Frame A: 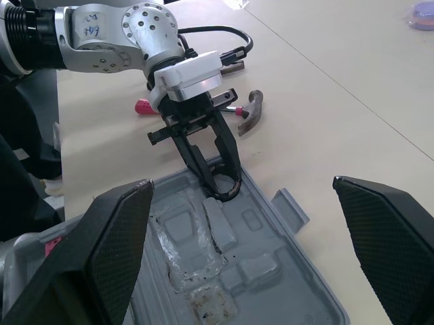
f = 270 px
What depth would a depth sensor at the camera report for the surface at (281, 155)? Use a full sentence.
The estimated depth of the surface at (281, 155) from the camera is 31.5 cm.
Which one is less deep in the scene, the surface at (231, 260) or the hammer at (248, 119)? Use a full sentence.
Between the hammer at (248, 119) and the surface at (231, 260), the nearer to the camera turns out to be the surface at (231, 260).
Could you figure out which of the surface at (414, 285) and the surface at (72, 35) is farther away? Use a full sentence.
Of the surface at (414, 285) and the surface at (72, 35), the one sitting further away is the surface at (72, 35).
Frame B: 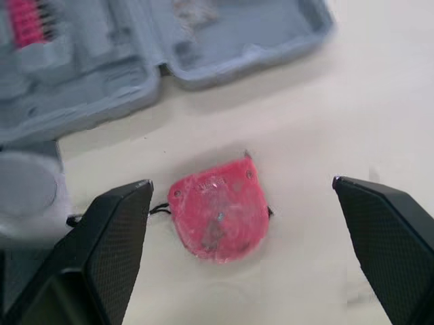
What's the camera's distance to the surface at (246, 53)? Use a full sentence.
The estimated depth of the surface at (246, 53) from the camera is 17.4 cm.
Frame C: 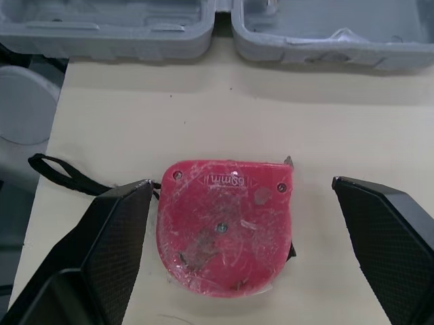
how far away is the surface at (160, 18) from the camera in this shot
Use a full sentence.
The distance from the camera to the surface at (160, 18) is 14.0 cm.
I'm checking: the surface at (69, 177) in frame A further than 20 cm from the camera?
yes
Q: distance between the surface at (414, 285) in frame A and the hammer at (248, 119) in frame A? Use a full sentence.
The hammer at (248, 119) in frame A lies at a distance from the surface at (414, 285) in frame A of about 29.2 cm.
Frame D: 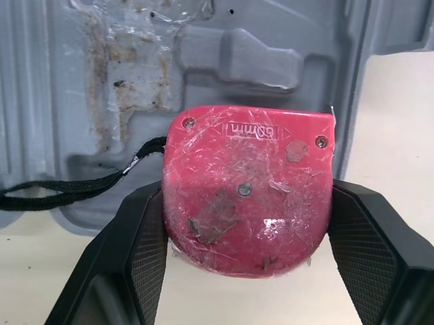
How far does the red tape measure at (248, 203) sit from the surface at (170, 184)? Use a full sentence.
A string stretched from the surface at (170, 184) to the red tape measure at (248, 203) would measure 2.5 cm.
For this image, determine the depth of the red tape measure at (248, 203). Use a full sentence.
The red tape measure at (248, 203) sits 8.4 cm from the camera.
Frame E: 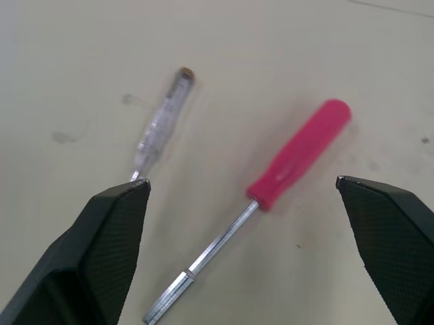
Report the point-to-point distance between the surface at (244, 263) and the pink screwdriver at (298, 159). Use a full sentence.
The 3D distance between the surface at (244, 263) and the pink screwdriver at (298, 159) comes to 6.7 cm.
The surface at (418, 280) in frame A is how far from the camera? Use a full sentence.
The surface at (418, 280) in frame A appears at a camera distance of 6.1 cm.
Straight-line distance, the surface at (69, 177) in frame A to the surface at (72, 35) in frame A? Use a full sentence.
Taking depth into account, the surface at (69, 177) in frame A and the surface at (72, 35) in frame A are 16.8 cm apart.
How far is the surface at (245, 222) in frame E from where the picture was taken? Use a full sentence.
The surface at (245, 222) in frame E is at a depth of 15.8 cm.
